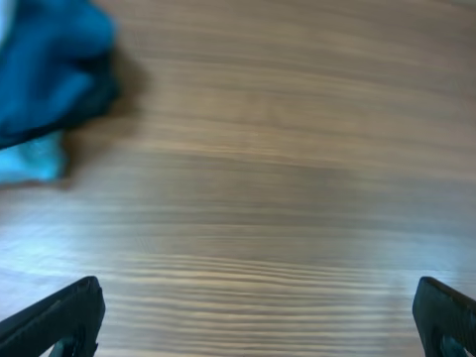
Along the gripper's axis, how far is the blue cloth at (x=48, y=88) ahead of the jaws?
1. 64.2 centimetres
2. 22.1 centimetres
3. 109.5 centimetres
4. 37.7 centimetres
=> 2
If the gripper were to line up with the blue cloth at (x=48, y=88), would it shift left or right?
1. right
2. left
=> 2
